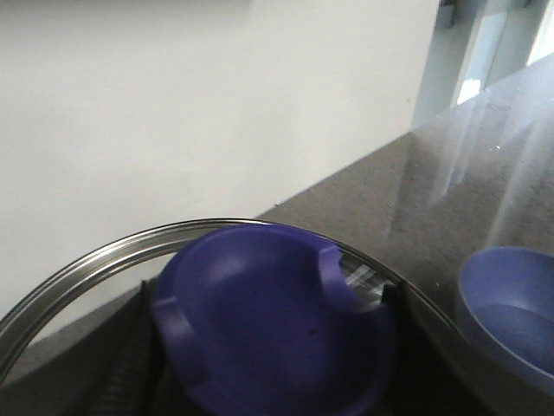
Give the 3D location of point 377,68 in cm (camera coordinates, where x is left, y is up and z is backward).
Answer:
(-14.3, 17.4, -60.9)

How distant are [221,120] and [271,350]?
34.3cm

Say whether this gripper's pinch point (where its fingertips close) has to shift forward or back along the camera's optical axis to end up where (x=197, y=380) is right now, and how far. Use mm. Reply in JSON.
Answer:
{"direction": "back", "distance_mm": 26}

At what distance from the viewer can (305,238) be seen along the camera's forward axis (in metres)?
0.125

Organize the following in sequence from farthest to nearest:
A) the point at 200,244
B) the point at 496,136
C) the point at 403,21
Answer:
the point at 496,136 → the point at 403,21 → the point at 200,244

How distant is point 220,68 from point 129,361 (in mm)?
349

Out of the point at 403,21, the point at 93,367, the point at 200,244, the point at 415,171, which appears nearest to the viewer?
the point at 93,367

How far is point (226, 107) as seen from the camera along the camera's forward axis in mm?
423

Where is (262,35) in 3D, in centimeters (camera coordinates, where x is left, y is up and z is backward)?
(1.4, 15.2, -42.0)

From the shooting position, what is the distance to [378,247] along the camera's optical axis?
509 millimetres

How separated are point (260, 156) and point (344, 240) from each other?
143mm

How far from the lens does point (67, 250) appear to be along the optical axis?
353 millimetres

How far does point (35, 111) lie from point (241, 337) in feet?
0.849

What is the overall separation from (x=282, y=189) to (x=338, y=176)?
11.4cm

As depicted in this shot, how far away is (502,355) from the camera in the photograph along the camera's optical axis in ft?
1.069

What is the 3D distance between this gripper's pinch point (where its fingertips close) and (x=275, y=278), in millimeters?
9

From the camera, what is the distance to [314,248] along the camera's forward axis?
12.2 centimetres

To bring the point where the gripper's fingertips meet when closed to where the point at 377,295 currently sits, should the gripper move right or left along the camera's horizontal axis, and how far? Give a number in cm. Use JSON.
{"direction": "right", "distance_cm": 4.3}

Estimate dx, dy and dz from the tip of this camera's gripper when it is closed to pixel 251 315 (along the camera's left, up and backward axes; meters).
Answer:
(0.006, 0.001, 0.006)

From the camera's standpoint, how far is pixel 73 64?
0.980ft

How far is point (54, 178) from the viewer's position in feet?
1.052

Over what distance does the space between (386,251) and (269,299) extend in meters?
0.412

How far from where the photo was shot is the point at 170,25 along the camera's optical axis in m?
0.343

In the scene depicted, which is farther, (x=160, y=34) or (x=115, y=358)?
(x=160, y=34)

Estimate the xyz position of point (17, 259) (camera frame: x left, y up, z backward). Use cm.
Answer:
(19.5, -5.2, -32.4)

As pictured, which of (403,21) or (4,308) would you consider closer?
(4,308)

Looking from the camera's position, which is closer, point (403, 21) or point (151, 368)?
point (151, 368)
